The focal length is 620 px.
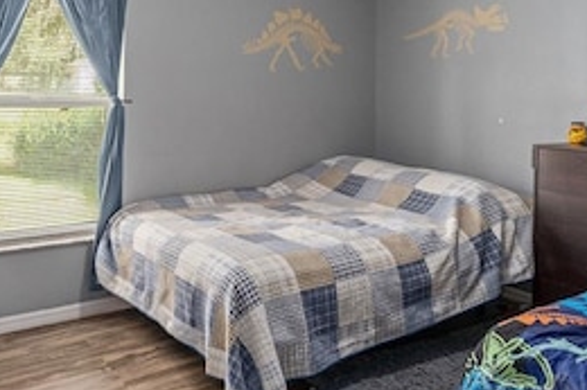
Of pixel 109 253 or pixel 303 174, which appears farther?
pixel 303 174

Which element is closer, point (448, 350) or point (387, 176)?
point (448, 350)

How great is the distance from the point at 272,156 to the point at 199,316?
1.87 metres

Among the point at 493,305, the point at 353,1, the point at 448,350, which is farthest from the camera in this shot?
the point at 353,1

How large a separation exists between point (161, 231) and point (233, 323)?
2.82 ft

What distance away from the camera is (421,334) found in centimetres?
349

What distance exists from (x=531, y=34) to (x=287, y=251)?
7.10ft

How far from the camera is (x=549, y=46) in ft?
12.1

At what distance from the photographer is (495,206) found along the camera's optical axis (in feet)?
11.7

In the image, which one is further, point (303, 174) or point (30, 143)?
point (303, 174)

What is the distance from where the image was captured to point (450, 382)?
2964 millimetres

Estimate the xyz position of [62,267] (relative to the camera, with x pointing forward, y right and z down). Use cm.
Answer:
(364, -134, 39)

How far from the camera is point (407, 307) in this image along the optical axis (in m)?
3.10

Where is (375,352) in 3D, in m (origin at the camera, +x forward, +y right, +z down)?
(3.27, 0.41, 0.77)

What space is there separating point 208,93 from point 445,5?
5.90ft

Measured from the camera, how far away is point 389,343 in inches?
132

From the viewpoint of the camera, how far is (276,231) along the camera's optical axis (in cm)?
326

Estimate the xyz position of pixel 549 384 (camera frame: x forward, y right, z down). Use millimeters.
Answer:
(1779, 688, 494)

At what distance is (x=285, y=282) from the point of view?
2699 mm

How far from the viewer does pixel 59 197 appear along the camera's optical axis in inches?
143

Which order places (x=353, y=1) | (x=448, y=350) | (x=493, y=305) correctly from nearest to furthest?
(x=448, y=350) < (x=493, y=305) < (x=353, y=1)

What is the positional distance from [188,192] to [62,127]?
0.91 metres

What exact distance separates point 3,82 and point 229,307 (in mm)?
1907
